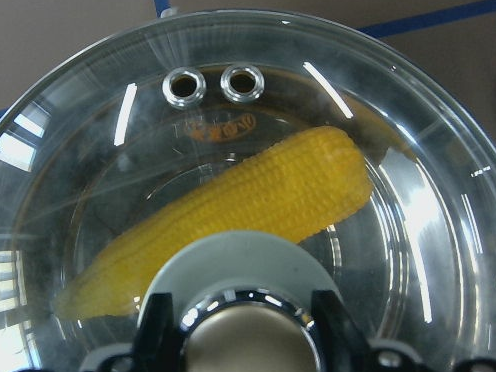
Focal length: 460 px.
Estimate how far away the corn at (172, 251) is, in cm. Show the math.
Physical size ≈ 17.1 cm
Opposite edges: (55, 311), (361, 155)
Size in the image = √((361 − 55)² + (311 − 155)²) = 343 px
Distance from the camera = focal length × physical size ÷ size in the image = 460 × 17.1 ÷ 343 = 22.9 cm
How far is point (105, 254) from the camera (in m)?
0.242
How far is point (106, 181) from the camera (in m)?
0.251
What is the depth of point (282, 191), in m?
0.226
